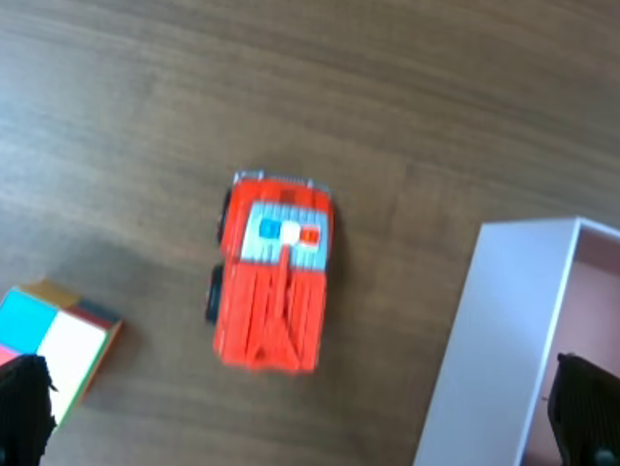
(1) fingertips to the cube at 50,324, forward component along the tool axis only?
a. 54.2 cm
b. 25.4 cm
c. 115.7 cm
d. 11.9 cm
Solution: d
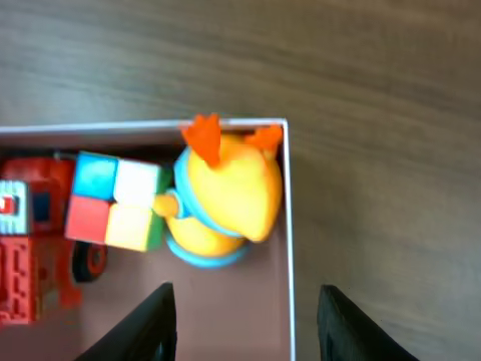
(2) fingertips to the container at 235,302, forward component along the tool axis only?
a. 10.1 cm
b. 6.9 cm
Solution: a
